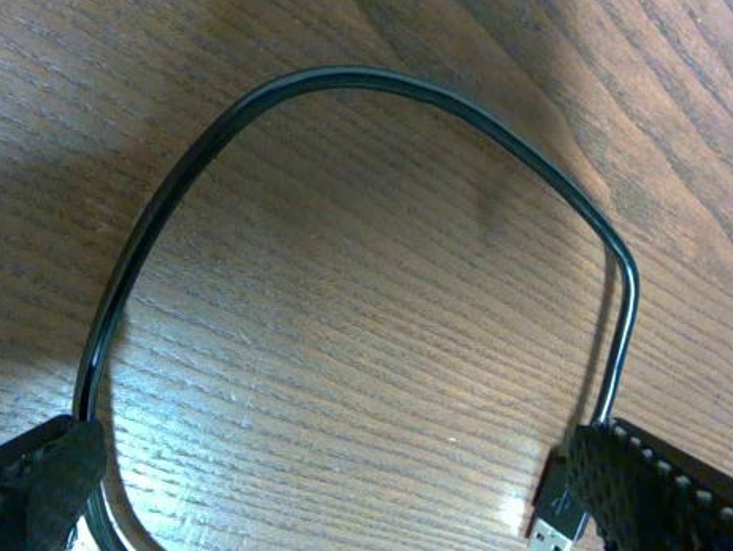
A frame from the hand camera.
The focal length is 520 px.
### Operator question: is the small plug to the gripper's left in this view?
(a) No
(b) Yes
(a)

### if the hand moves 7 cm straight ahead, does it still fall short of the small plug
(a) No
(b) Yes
(a)

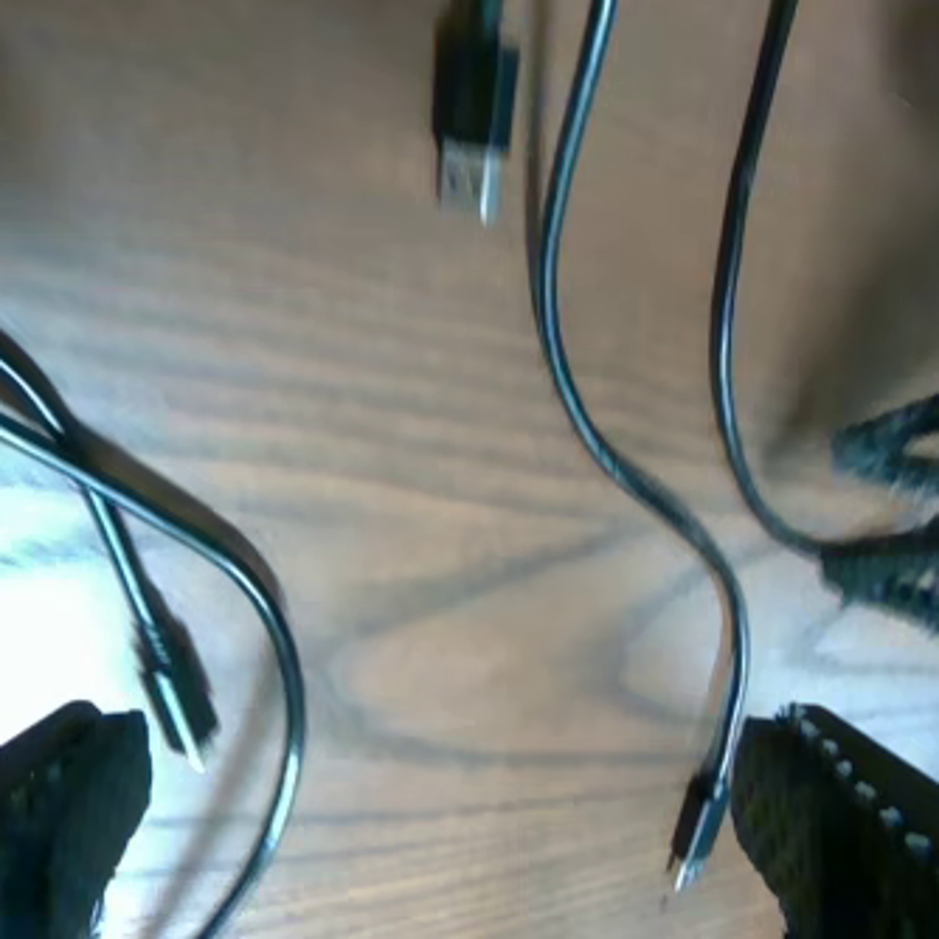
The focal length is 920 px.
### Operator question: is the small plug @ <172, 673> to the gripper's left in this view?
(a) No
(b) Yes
(b)

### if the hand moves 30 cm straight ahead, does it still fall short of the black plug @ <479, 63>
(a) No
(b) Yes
(a)

